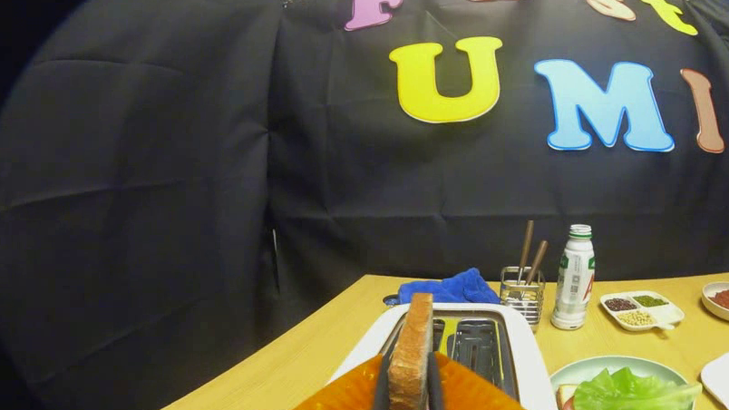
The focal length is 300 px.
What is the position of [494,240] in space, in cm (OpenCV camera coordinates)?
(30.3, 9.2, 64.3)

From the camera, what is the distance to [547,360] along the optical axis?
29.9cm

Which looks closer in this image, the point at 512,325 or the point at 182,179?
the point at 512,325

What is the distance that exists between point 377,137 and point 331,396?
72.8cm

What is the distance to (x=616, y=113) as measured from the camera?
484mm

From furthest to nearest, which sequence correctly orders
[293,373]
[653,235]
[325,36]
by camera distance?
1. [325,36]
2. [653,235]
3. [293,373]

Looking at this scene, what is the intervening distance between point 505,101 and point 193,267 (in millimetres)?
921

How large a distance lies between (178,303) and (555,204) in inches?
38.35

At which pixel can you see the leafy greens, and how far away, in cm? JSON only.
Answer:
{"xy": [626, 397], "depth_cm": 14.7}

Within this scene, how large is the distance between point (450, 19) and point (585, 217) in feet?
2.331

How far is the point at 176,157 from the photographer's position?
658mm

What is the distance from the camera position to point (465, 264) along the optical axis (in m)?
0.677

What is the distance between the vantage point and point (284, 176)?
0.897 meters

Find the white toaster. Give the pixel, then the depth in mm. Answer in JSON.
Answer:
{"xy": [535, 377], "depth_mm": 109}

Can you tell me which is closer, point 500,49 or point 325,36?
point 500,49

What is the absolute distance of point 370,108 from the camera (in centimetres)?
76.4

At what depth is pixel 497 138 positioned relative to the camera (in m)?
0.632

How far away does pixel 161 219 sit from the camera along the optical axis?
0.623 meters

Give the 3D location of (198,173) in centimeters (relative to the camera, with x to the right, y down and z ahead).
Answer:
(-45.7, -11.0, 71.9)
